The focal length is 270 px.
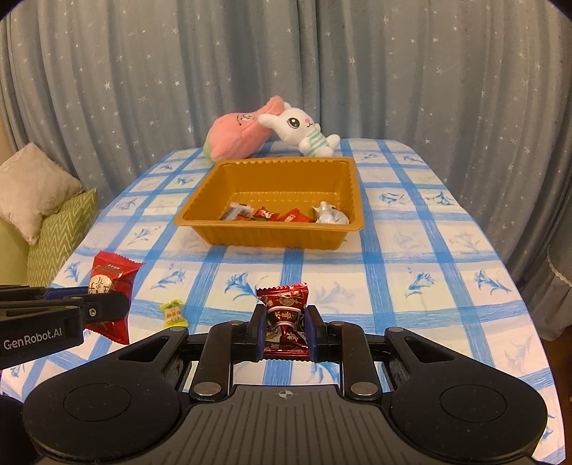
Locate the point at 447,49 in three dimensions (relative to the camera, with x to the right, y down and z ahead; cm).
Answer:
(50.5, -62.2, 54.8)

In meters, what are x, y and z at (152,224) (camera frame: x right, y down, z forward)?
(-0.266, -0.045, 0.482)

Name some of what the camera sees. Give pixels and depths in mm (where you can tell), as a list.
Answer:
- dark red candy packet [285,318]: 136 mm
- beige cushion [32,186]
- small yellow-green candy [172,312]: 305 mm

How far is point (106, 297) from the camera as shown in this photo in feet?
0.46

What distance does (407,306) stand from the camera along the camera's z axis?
298 mm

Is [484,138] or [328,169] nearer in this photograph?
[328,169]

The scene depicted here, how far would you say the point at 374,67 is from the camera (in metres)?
0.67

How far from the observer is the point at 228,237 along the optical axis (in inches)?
15.58

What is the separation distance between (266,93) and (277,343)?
0.87 meters

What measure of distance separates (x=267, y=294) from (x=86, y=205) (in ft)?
3.54

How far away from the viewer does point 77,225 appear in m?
0.76

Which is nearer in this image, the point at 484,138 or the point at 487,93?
the point at 487,93

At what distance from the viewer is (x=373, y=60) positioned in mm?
656

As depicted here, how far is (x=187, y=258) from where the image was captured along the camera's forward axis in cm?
39.9

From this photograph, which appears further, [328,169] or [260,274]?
[328,169]

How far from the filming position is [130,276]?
0.541 feet

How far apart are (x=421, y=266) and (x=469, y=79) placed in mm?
791

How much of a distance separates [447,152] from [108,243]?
103.4 cm
